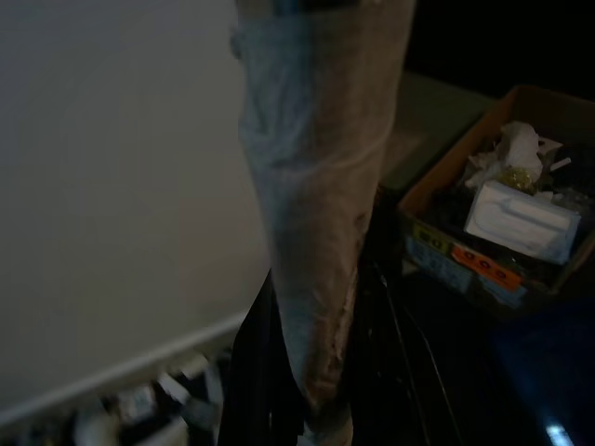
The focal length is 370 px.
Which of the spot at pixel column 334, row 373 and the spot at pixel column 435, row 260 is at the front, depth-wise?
The spot at pixel column 334, row 373
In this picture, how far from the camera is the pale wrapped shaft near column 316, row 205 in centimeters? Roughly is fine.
Around 6 centimetres
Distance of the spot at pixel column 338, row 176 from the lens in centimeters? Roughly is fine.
Around 6 centimetres
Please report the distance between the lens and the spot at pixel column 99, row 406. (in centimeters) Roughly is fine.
Around 68 centimetres
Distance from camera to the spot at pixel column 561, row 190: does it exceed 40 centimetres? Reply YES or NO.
YES
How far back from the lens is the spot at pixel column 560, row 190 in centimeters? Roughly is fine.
Around 69 centimetres
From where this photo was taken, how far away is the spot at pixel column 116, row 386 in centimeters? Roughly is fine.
Around 70 centimetres
